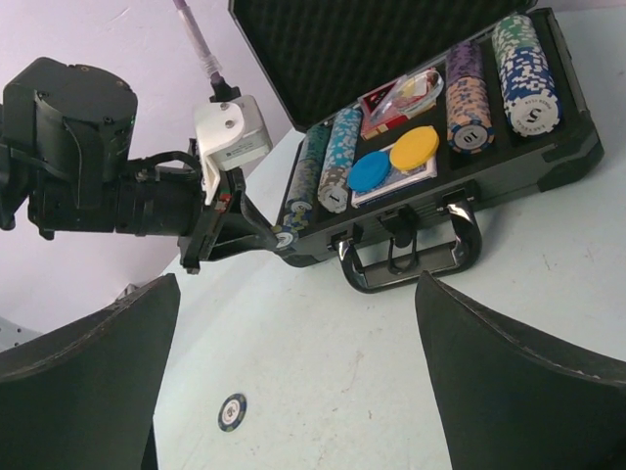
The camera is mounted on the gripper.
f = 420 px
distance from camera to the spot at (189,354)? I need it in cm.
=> 57.4 centimetres
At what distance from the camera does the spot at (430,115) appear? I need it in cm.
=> 44.0 centimetres
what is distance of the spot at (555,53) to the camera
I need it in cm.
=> 37.2 centimetres
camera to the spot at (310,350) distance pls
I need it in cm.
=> 43.2 centimetres
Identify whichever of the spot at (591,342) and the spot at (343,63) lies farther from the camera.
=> the spot at (343,63)
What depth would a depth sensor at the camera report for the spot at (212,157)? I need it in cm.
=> 27.9 centimetres
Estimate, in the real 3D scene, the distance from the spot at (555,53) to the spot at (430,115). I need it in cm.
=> 11.8 centimetres
